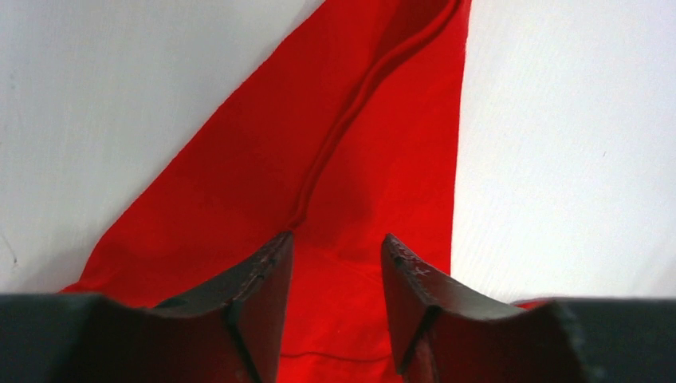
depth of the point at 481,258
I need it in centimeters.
Close to 20.3 cm.
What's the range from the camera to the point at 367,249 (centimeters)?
17.1 cm, roughly.
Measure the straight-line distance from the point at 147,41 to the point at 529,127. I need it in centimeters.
roughly 17.8 cm
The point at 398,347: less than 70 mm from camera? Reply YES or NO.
NO
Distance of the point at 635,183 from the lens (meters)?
I'd say 0.228 m.
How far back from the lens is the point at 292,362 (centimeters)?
18.2 cm from the camera.
